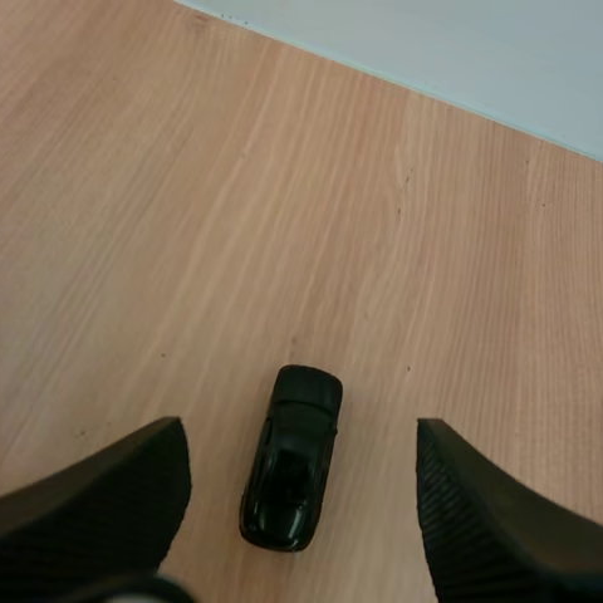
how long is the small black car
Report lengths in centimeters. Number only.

6.5

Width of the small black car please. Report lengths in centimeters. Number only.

2.6

